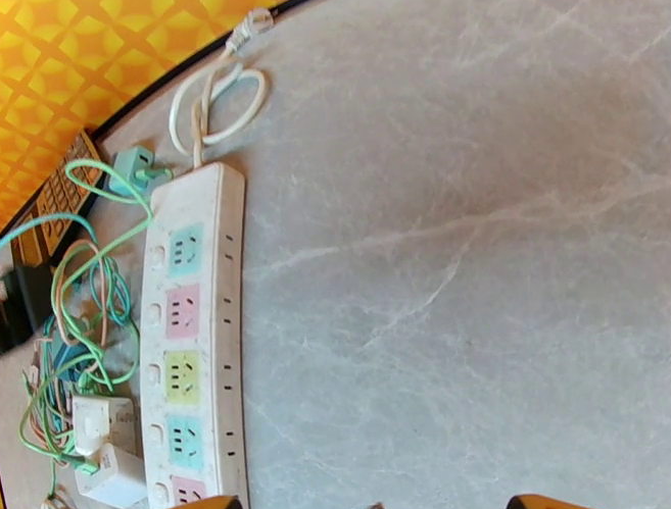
Input: Looking at this photo, what's the depth of the white power strip located at <193, 346>, in mm? Number only.
Output: 258
Input: Looking at this photo, what's the depth of the teal plug located at <137, 166>, in mm? Number only.
Output: 357
Input: Looking at this photo, what's the depth of the spot at pixel <290, 110>, in mm? Number only.
Output: 313
Input: Looking at this photo, what's the depth of the spot at pixel <100, 495>, in mm? Number only.
Output: 273
Input: Looking at this photo, what's the depth of the spot at pixel <336, 150>, in mm? Number only.
Output: 284
Input: Looking at this photo, what's the depth of the spot at pixel <475, 30>, in mm? Number only.
Output: 261
